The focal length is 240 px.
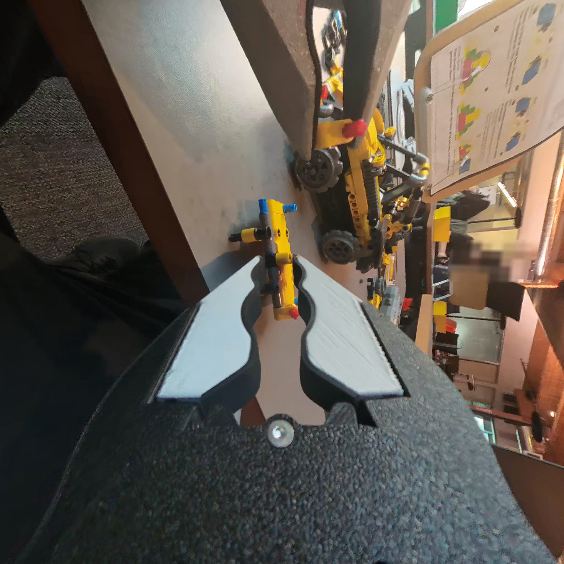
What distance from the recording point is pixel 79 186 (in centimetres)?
62.1

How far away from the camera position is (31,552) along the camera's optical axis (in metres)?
0.040

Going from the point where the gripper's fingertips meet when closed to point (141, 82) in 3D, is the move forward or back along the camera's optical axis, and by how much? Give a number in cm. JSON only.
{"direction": "back", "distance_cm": 5.6}

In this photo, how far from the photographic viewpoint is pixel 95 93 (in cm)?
9.5

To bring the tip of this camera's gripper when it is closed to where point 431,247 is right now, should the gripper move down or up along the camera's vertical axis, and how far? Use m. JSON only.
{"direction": "up", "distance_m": 0.231}

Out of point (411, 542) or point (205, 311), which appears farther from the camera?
point (205, 311)

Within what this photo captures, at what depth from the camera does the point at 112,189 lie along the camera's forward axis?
26.84 inches

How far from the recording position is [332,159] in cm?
17.5

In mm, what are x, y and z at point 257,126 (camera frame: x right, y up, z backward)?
(-17, 104, -158)

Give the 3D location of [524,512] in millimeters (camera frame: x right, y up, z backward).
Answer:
(913, -866, -891)

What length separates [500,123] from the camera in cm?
49.1

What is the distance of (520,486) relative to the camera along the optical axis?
0.857 meters

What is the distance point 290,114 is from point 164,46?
0.250 ft

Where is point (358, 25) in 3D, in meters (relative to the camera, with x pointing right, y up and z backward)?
(0.024, 0.080, -0.074)

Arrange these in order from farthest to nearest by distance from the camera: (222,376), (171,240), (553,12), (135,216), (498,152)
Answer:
(135,216)
(498,152)
(553,12)
(171,240)
(222,376)

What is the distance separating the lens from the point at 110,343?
0.181 m

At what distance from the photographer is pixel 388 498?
43 mm

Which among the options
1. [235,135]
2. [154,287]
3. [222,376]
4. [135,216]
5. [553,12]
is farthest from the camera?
[135,216]

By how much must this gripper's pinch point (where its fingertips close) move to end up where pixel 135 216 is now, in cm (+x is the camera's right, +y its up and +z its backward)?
(-45.4, 18.9, -58.4)

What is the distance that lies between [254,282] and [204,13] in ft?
0.462

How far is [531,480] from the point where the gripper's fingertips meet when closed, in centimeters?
130.9

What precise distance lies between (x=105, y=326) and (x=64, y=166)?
2.185ft

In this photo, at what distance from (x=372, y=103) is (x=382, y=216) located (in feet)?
0.524

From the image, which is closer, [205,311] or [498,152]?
[205,311]

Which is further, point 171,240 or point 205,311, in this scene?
point 171,240

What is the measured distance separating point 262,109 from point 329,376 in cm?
17.4

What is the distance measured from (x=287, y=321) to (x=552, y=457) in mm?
8016
